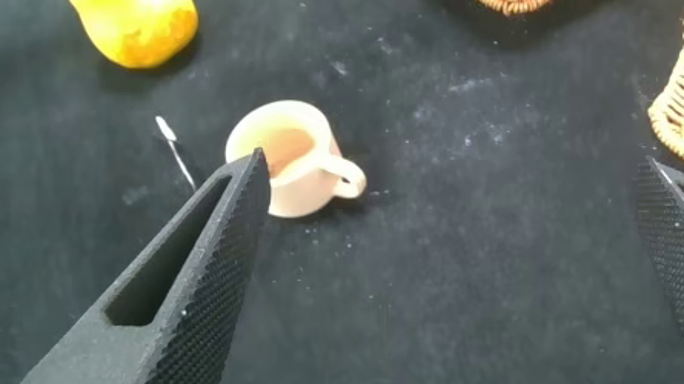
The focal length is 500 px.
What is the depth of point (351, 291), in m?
0.252
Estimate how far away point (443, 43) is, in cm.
33.4
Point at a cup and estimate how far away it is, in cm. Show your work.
Position in the image: (286, 158)
Endpoints: (256, 109), (323, 207)
Apparent size = √((323 − 256)² + (207 − 109)²) = 119 px
Real size ≈ 6.5 cm
Depth = focal length × real size ÷ apparent size = 500 × 6.5 ÷ 119 = 27.3 cm
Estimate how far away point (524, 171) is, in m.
0.273
